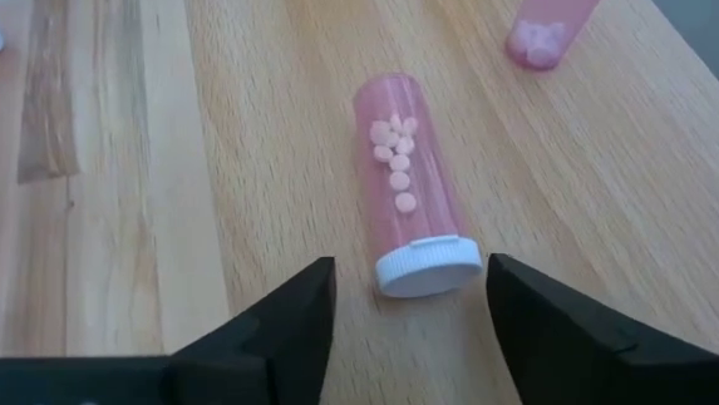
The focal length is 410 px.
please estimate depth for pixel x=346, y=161 13.2 centimetres.
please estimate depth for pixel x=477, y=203 12.8 centimetres.
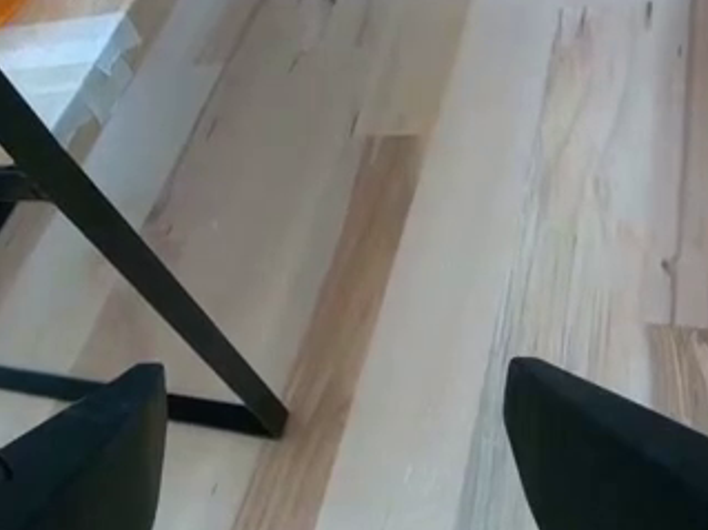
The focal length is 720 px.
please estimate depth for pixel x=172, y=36 43.1 centimetres.
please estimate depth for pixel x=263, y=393 24.5 centimetres.
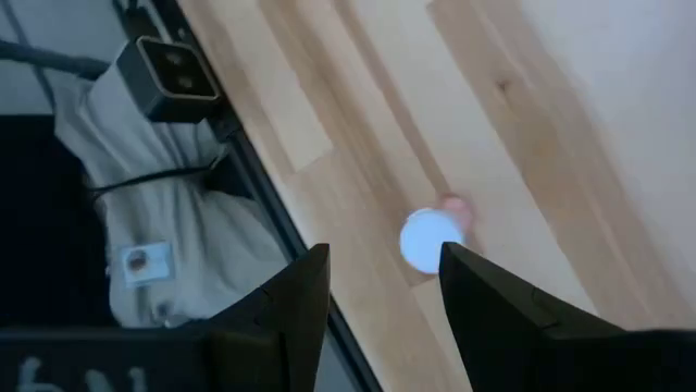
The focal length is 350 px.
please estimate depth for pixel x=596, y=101 16.4 centimetres.
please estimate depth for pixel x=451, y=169 19.6 centimetres.
